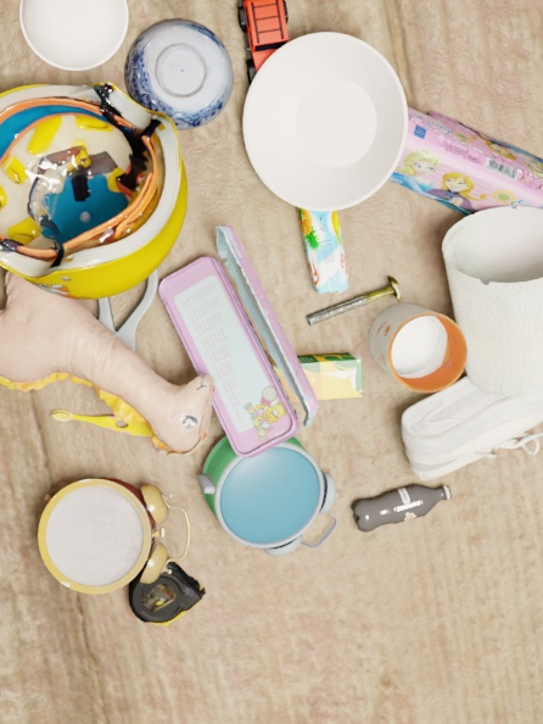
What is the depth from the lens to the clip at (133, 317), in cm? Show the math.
Edge pixels: (157, 272), (128, 347)
True size across the line of sight ≈ 8.5 cm
Apparent size = √((157 - 128)² + (347 - 272)²) = 80 px
Focal length ≈ 1120 px
Distance = focal length × true size / apparent size = 1120 × 8.5 / 80 = 119.0 cm
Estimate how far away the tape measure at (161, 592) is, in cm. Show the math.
Edge pixels: (134, 615), (192, 577)
True size across the line of sight ≈ 7.6 cm
Apparent size = √((192 - 134)² + (615 - 577)²) = 69 px
Distance = focal length × true size / apparent size = 1120 × 7.6 / 69 = 123.4 cm
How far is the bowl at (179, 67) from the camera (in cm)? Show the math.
Edge pixels: (181, 18), (181, 128)
True size across the line of sight ≈ 11.2 cm
Apparent size = 128 - 18 = 110 px
Distance = focal length × true size / apparent size = 1120 × 11.2 / 110 = 114.0 cm
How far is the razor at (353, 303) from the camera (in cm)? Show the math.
Edge pixels: (309, 325), (399, 283)
True size across the line of sight ≈ 10.7 cm
Apparent size = √((399 - 309)² + (325 - 283)²) = 99 px
Distance = focal length × true size / apparent size = 1120 × 10.7 / 99 = 121.1 cm
